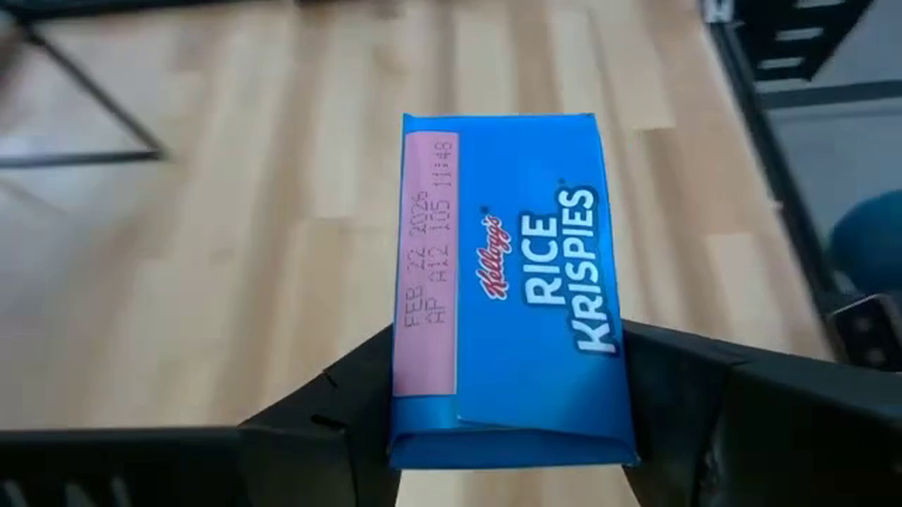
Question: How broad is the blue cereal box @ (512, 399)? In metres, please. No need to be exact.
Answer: About 0.04 metres

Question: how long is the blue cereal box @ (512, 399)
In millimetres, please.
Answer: About 70 millimetres

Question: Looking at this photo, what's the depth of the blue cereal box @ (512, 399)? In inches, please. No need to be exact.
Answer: About 3 inches

